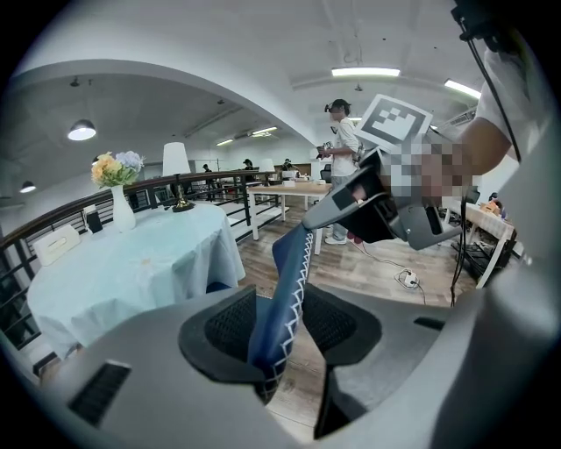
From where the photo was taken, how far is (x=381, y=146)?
3.75 inches

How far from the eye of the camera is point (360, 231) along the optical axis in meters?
0.160

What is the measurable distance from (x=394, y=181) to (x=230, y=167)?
7020 mm

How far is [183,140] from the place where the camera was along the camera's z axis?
461.6 centimetres

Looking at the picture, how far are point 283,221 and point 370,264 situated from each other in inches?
67.52

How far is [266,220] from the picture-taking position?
2.487 metres

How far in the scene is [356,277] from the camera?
1.108m

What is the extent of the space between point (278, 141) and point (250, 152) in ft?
4.579

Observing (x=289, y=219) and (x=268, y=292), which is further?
(x=289, y=219)

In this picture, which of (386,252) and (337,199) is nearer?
(337,199)

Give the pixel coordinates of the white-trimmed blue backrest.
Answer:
[291, 272]

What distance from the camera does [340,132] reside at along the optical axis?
124.1 centimetres

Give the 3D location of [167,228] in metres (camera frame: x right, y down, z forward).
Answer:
(-0.408, 0.023, 0.403)

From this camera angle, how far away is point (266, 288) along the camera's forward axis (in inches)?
41.80

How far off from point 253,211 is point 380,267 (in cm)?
168.0

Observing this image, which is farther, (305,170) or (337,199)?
(305,170)

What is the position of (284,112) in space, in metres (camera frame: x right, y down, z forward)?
(0.125, -2.621, 2.638)

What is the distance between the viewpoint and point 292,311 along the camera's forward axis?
8.0 centimetres
